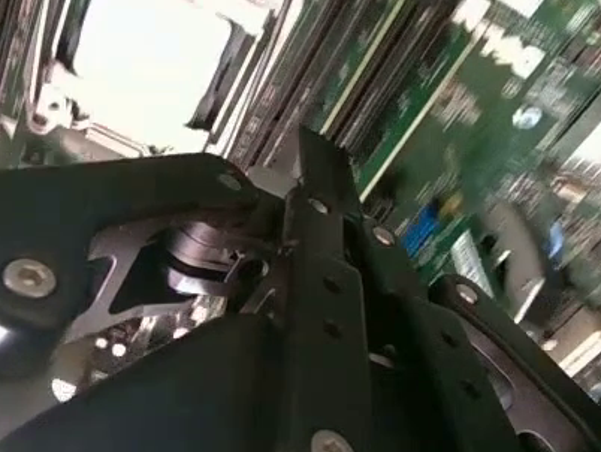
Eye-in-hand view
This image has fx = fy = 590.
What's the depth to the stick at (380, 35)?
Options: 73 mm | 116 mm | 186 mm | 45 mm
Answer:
186 mm
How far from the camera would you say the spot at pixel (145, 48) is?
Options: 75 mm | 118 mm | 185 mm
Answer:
185 mm
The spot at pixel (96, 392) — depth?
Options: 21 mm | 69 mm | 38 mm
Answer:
69 mm
